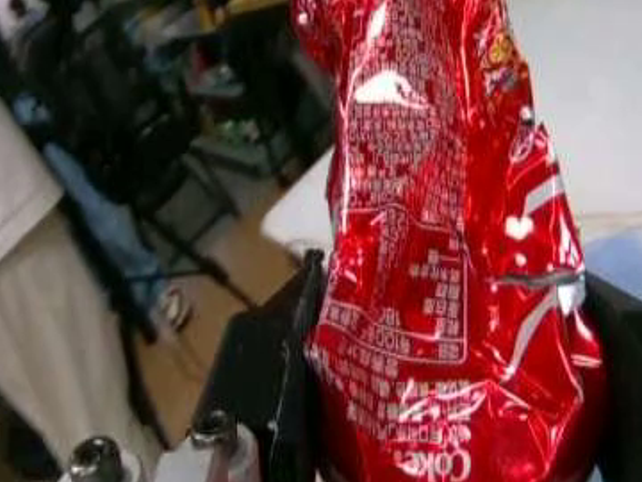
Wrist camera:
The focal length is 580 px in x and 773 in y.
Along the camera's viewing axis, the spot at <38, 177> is 1043 millimeters out.
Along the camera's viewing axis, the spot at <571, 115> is 494 millimeters out.
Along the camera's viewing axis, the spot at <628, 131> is 436 millimeters out.
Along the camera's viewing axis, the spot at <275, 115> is 2352 millimeters out.
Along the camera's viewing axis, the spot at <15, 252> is 1035 millimeters out.
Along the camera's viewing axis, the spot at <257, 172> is 2958 millimeters out.
